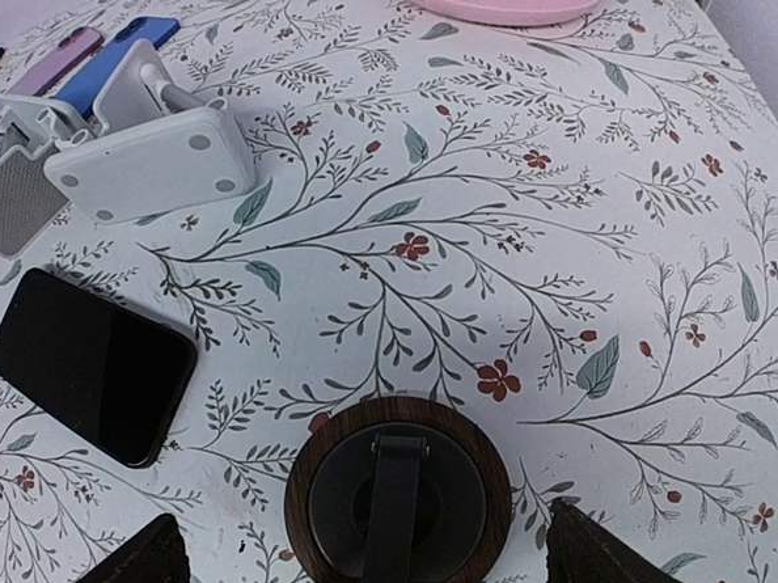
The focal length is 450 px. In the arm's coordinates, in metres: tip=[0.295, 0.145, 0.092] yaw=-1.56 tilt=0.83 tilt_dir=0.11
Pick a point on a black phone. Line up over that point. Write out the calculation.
Black phone: pixel (98, 366)
Where the gripper would land: (383, 520)
Gap right in the image ~ -0.145 m
Gap up in the image ~ 0.067 m
Image right, in the arm's axes = (cos(yaw), sin(yaw)) = (cos(-1.56), sin(-1.56)) = (0.011, -1.000)
Image up, in the arm's axes = (-sin(yaw), cos(yaw)) = (1.000, 0.011)
Move = gap right * image right + gap up * image up = -0.145 * (0.011, -1.000) + 0.067 * (1.000, 0.011) = (0.065, 0.146) m
Target = tip + move = (0.295, 0.145) + (0.065, 0.146) = (0.360, 0.291) m
Length of the move = sqrt(0.065**2 + 0.146**2) = 0.160 m
Lined up already (within 0.02 m)? 0.160 >= 0.02, so no
